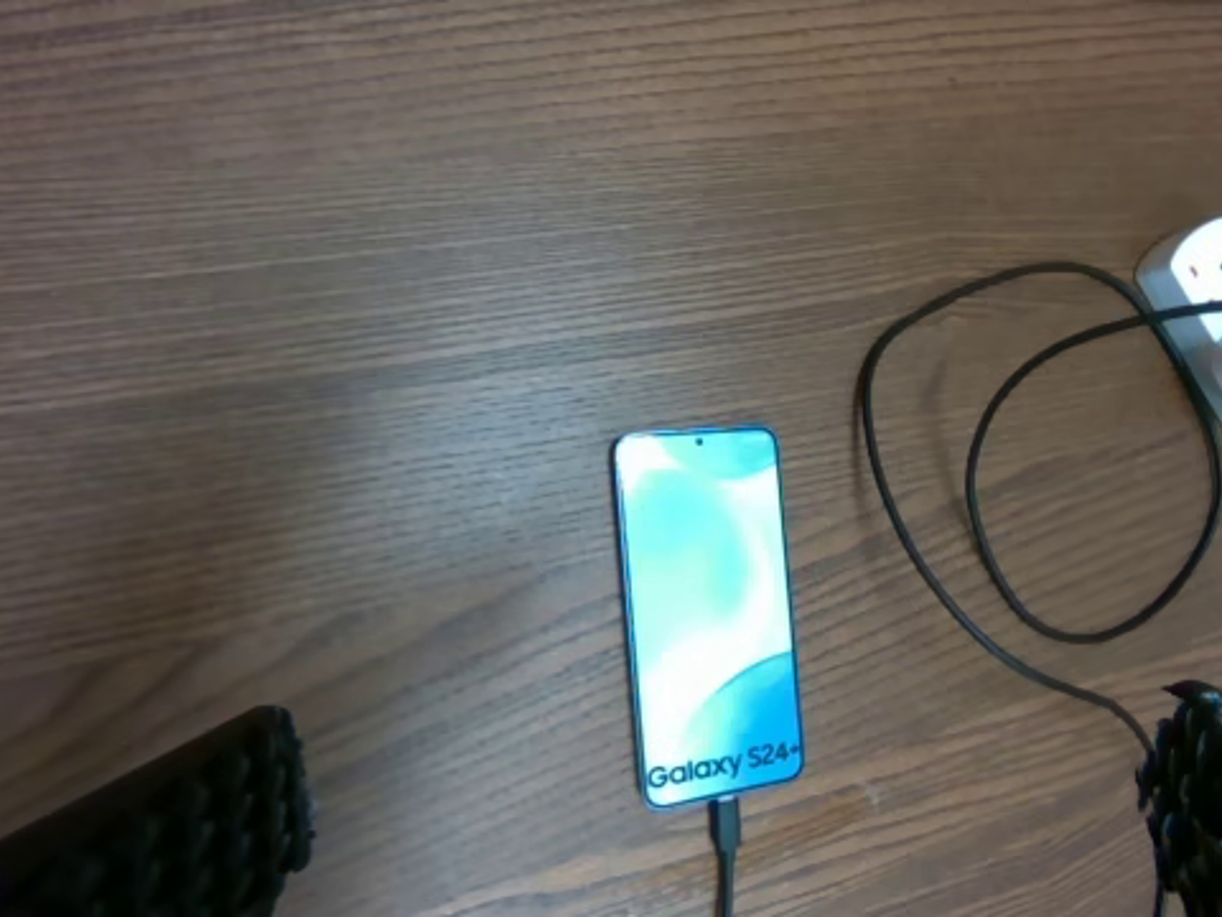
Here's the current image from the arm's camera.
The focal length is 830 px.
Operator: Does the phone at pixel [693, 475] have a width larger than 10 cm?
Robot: no
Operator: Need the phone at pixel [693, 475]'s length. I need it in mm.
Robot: roughly 157 mm
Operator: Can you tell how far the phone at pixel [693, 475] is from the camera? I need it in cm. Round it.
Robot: roughly 36 cm
